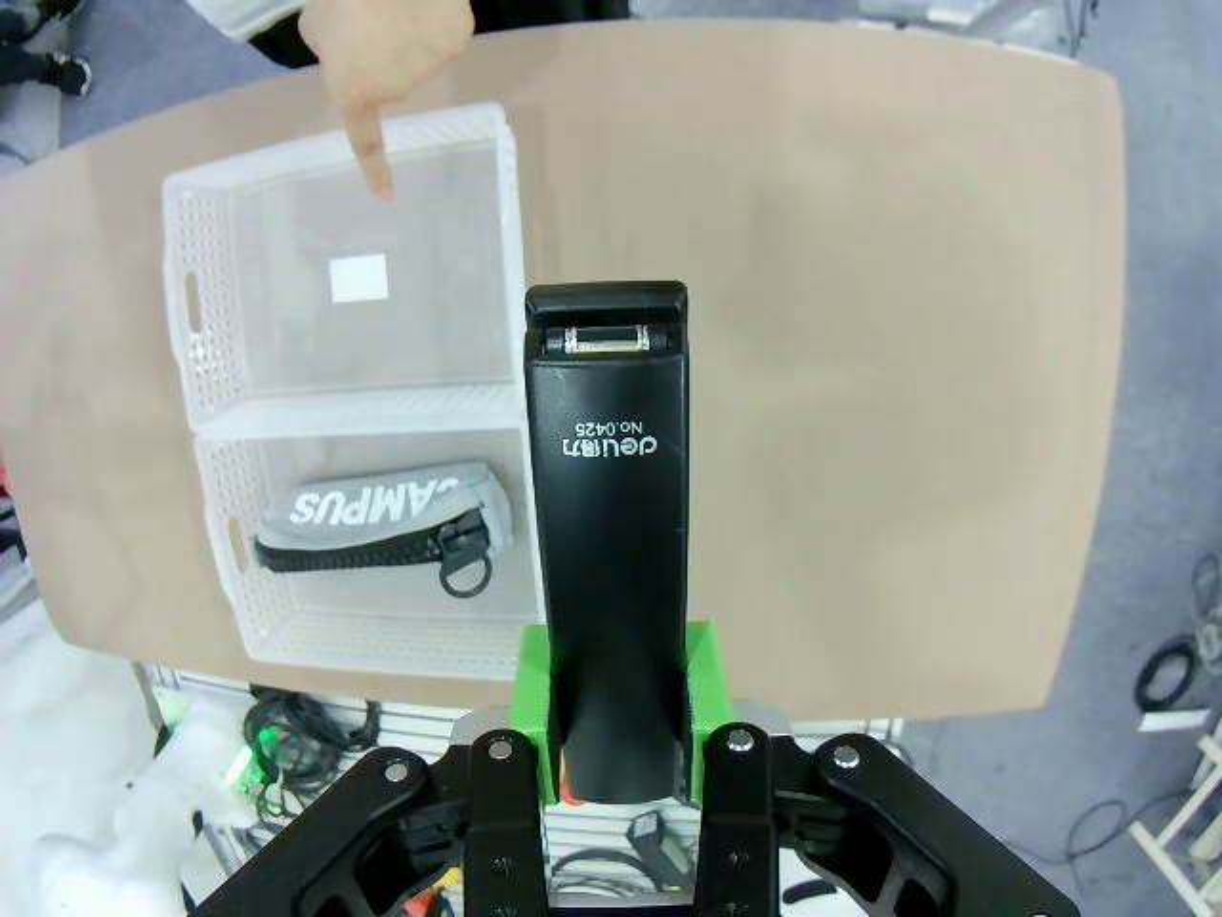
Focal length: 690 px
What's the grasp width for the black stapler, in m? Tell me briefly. The physical width of the black stapler comes out to 0.024 m.
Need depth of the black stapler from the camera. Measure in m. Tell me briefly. Along the camera's viewing axis, the black stapler is 0.111 m out.
